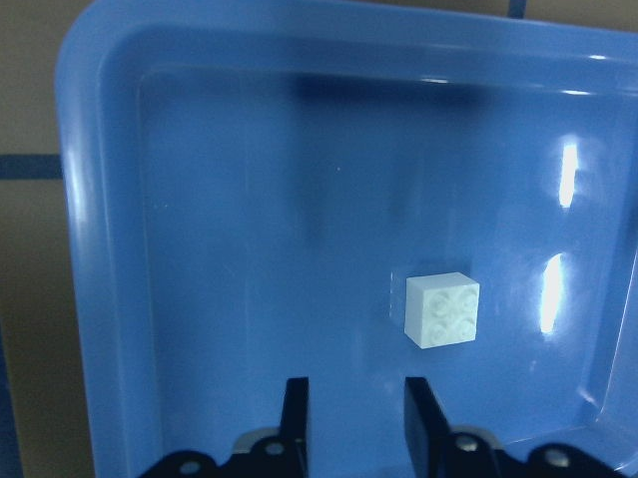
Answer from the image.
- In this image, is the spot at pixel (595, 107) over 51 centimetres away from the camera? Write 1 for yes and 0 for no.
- 0
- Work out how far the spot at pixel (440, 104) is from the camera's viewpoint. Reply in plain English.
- About 23 centimetres.
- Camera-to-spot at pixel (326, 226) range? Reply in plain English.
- Somewhere near 23 centimetres.
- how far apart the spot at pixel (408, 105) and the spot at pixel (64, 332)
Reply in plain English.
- approx 19 centimetres
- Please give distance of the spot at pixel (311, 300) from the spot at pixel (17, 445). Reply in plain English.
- Approximately 16 centimetres.
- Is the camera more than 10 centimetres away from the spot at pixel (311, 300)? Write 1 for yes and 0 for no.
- 1
